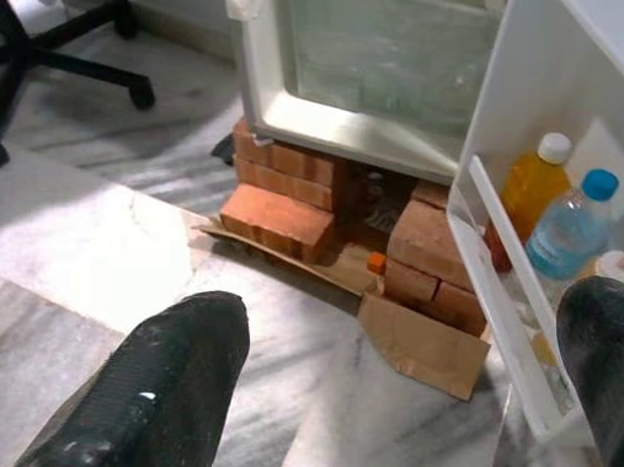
Q1. Compared with the orange juice bottle near (528, 193), which side edge of the frame is the bricks closer to, right or left?
a: left
b: right
A1. a

Q2. Working leftmost-first in the camera view, which should be grasped before the other, the bricks or the orange juice bottle near (528, 193)?
a: the orange juice bottle
b: the bricks
A2. b

Q3. Suppose the orange juice bottle near (528, 193) were placed in the bricks's spot. Would it appear larger in the camera image than it does now?
a: no
b: yes
A3. a

